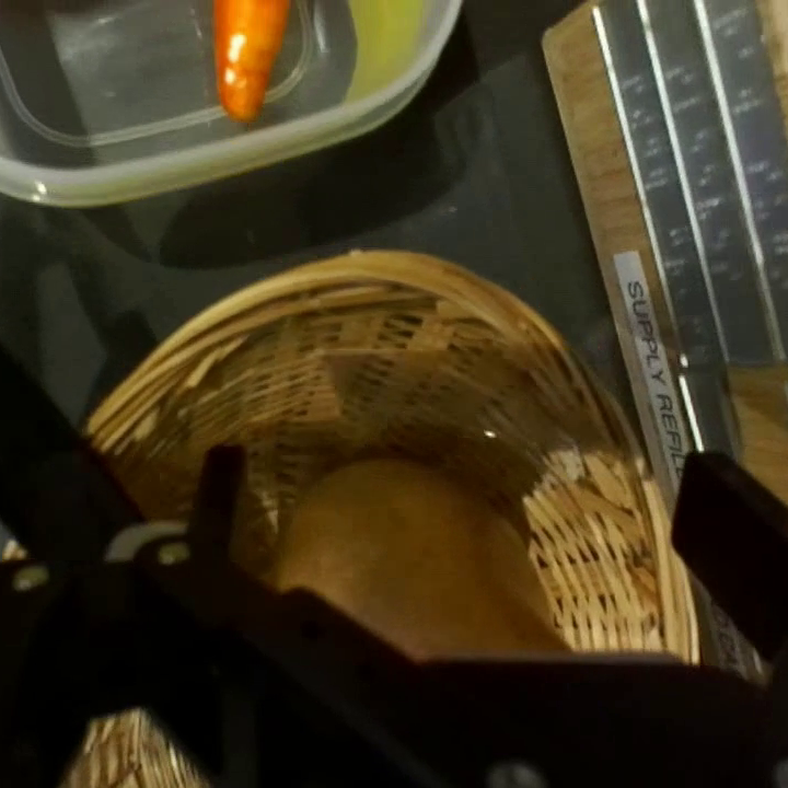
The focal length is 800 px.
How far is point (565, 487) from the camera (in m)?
0.198
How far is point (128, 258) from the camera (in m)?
0.215
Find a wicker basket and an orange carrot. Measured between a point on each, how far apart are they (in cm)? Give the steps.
Wicker basket: pixel (373, 354), depth ≈ 18.2 cm
Orange carrot: pixel (236, 53), depth ≈ 19.3 cm
Difference in the image plane ≈ 8.0 cm
Depth difference = 19.3 - 18.2 = 1.1 cm
Straight-line distance = √(difference in the image plane² + depth difference²) = √(8.0² + 1.1²) = 8.1 cm
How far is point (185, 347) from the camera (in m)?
0.157
